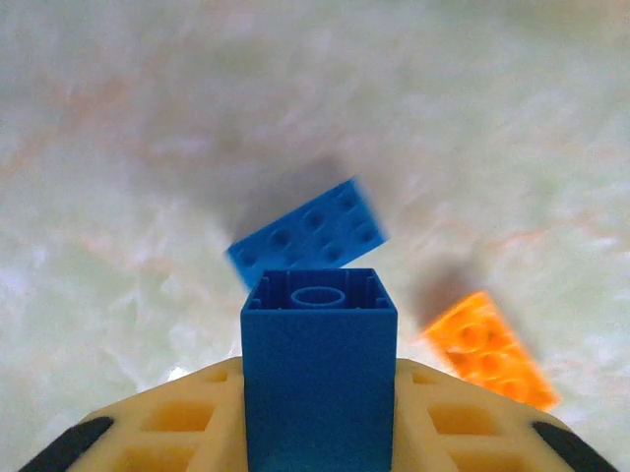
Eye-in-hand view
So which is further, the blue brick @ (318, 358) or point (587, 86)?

The more distant is point (587, 86).

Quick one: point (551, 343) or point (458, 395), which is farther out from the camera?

Farther: point (551, 343)

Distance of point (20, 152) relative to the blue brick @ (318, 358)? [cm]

Best guess: 18.4 cm.

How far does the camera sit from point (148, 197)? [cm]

18.3 cm.

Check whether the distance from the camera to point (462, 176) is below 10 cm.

no

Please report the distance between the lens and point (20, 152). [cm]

Maybe 17.9 cm.

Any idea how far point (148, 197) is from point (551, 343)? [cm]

The distance is about 21.3 cm.

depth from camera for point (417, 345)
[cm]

19.3 cm, roughly.

